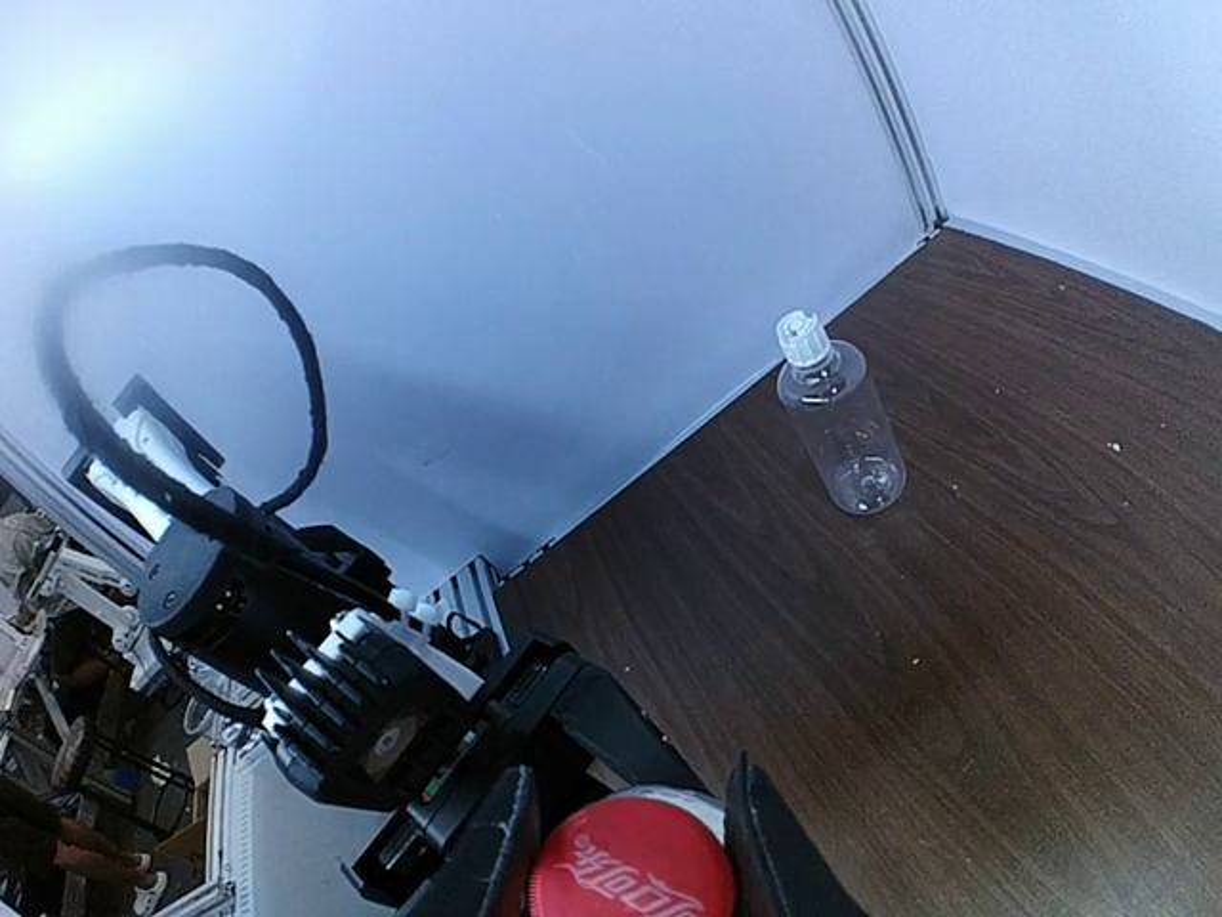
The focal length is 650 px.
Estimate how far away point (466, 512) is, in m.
0.719
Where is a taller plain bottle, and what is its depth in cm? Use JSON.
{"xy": [844, 438], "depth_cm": 45.2}
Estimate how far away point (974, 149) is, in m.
0.592
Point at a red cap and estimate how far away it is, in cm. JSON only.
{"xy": [631, 874], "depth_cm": 7.4}
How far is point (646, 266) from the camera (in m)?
0.660
